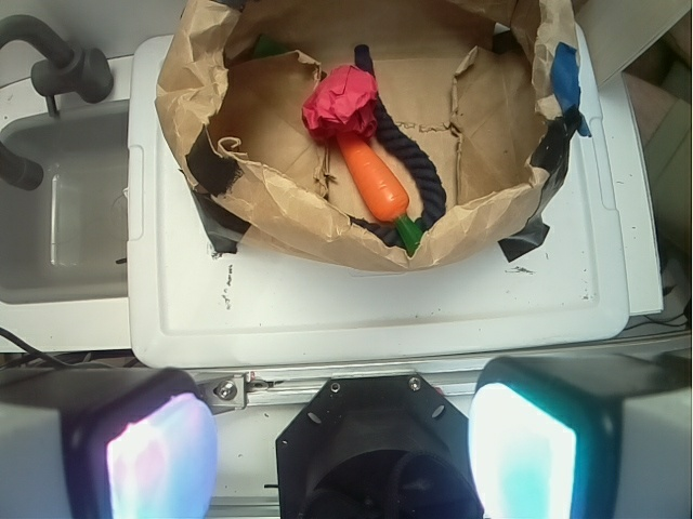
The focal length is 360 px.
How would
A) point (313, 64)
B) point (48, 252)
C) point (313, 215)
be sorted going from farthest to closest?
point (48, 252)
point (313, 64)
point (313, 215)

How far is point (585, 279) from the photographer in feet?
0.892

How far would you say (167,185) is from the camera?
0.950 feet

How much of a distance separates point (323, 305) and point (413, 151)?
5.27 inches

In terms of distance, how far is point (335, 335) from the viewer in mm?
274

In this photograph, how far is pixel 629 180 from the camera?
0.915ft

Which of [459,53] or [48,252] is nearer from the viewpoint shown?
[459,53]

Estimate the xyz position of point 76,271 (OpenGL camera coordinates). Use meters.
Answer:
(-0.259, -0.007, -0.352)

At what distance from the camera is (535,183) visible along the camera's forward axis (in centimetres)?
16.8

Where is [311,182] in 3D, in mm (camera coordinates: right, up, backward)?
(-14, 63, -274)

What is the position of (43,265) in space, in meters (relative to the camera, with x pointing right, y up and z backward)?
(-0.290, -0.001, -0.344)

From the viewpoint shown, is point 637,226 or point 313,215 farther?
point 637,226

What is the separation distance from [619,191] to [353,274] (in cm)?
23.2

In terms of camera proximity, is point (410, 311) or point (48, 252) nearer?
point (410, 311)

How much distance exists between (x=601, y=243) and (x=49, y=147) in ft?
1.700

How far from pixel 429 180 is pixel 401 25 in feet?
0.440

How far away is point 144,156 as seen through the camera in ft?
0.960

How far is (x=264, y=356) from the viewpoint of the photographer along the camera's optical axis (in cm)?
27.4

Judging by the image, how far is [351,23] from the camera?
277mm

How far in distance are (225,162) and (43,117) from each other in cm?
29.0

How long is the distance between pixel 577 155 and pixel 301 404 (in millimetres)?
302

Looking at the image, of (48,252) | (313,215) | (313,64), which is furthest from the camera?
(48,252)

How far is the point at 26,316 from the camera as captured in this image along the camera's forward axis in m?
0.303
